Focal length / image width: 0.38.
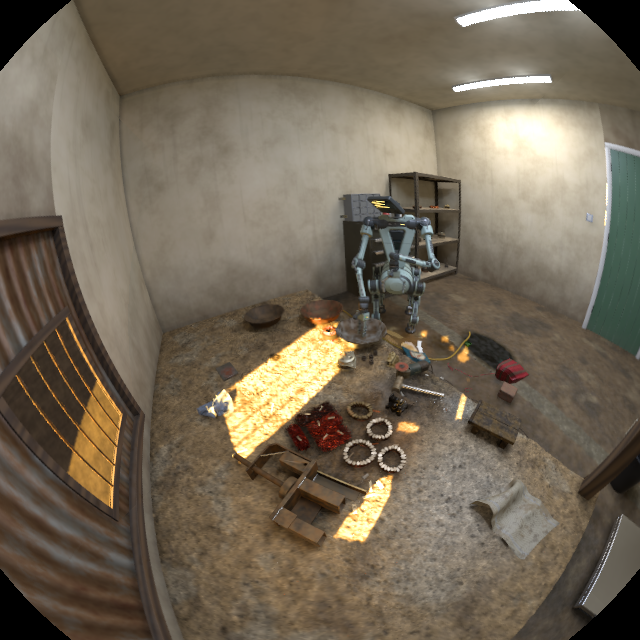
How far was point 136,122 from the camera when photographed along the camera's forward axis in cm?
117.2

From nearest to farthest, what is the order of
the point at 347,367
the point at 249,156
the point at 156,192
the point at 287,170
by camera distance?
1. the point at 347,367
2. the point at 156,192
3. the point at 249,156
4. the point at 287,170

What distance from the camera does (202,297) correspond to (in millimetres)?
2143

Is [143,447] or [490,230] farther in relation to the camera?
[490,230]

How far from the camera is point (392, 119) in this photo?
2250 mm

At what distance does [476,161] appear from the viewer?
2.271 m

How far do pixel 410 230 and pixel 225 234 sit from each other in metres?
1.590

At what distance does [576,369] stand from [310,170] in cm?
306.1

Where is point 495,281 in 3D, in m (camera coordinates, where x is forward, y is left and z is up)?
(2.709, -2.396, 0.526)

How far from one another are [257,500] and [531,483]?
112.3 cm

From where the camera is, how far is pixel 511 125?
158.2 cm

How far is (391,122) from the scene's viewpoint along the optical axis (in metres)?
2.264

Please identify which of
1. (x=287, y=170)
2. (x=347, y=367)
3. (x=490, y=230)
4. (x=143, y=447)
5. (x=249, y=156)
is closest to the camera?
(x=143, y=447)

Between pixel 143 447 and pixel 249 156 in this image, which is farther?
pixel 249 156

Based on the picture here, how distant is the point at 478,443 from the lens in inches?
32.72

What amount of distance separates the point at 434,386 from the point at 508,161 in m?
2.908

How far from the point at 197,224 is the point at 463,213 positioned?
3319mm

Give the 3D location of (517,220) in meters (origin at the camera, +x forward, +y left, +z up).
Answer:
(2.122, -2.417, 1.218)

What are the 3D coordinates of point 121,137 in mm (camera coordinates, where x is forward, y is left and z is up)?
(1165, 1705, 1567)

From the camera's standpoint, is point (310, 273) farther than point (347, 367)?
Yes

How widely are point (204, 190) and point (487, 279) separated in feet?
11.672

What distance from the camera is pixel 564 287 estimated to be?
5.895ft

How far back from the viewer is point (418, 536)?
0.549m
